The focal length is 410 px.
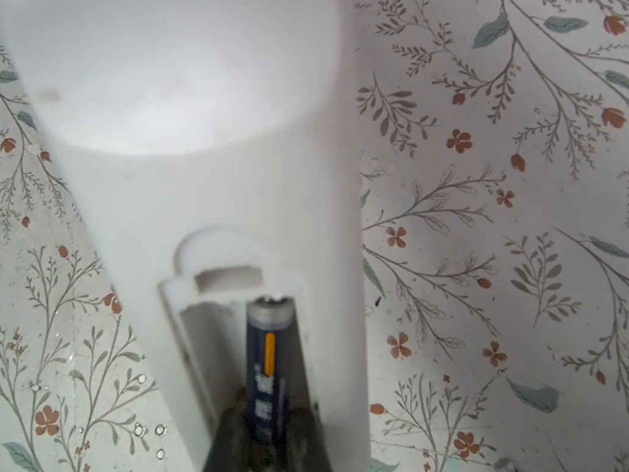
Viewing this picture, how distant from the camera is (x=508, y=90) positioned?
300 millimetres

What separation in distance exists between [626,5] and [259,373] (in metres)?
0.390

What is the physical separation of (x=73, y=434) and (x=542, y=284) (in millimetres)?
295

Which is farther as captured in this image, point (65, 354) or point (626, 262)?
point (626, 262)

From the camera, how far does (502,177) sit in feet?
0.933

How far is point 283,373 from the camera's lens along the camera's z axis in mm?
83

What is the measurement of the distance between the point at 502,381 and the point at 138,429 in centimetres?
21.3

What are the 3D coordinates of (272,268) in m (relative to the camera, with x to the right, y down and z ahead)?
(-0.007, 0.005, 0.067)

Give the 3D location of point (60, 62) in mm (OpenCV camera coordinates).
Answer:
(-33, -21, 48)

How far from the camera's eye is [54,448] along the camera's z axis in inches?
9.18

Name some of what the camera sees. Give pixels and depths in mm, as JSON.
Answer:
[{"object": "dark blue battery", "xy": [268, 369], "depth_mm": 82}, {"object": "remote control", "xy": [195, 100], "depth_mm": 52}]

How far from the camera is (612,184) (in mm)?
286

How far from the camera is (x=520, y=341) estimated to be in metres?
0.261

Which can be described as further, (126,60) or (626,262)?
(626,262)

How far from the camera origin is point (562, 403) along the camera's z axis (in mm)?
254

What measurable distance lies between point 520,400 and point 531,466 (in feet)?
0.099

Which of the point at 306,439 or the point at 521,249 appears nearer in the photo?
the point at 306,439

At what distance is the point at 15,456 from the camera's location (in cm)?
23.1
